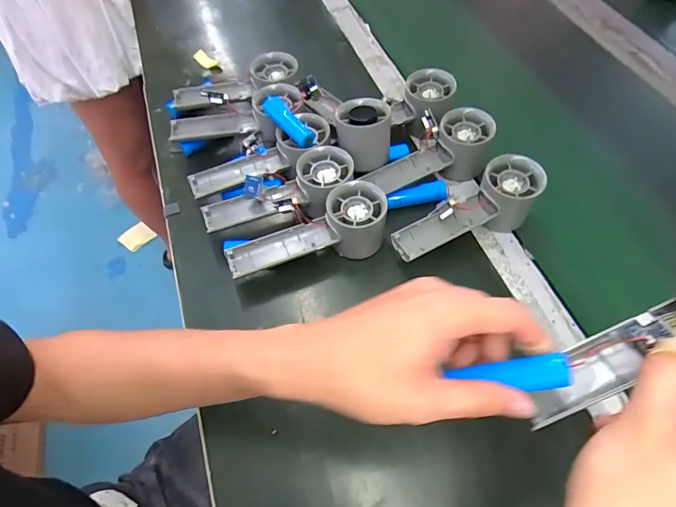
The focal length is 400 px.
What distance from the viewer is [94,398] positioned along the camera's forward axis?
27.4cm

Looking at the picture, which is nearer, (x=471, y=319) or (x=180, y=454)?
(x=471, y=319)

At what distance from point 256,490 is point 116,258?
45.74 inches

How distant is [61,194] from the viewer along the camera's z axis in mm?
1508

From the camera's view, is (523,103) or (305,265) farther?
(523,103)

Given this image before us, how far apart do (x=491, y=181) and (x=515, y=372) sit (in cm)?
23.7

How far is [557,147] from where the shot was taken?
4.143ft

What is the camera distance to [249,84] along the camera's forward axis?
532 millimetres

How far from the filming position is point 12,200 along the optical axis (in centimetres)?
145.9

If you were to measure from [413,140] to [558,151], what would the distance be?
0.976 m

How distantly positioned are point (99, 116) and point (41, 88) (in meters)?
0.127

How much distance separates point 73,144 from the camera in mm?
1561

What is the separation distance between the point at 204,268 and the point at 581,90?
1183mm

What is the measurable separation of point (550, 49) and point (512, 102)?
0.560 ft

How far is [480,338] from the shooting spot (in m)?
0.234

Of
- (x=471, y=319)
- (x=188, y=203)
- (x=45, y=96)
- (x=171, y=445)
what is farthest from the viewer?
(x=45, y=96)

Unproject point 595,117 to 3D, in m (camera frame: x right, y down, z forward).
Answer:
(0.726, -0.380, 1.145)

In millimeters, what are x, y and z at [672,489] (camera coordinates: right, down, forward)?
(135, 95, 152)

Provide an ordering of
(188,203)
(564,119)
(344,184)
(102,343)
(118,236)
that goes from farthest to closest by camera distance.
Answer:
(118,236)
(564,119)
(188,203)
(344,184)
(102,343)

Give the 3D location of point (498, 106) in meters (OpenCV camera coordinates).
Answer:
(0.495, -0.449, 1.260)

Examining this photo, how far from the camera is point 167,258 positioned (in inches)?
52.25

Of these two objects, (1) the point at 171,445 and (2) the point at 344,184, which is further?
(1) the point at 171,445

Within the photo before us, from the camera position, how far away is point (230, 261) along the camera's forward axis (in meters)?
0.388
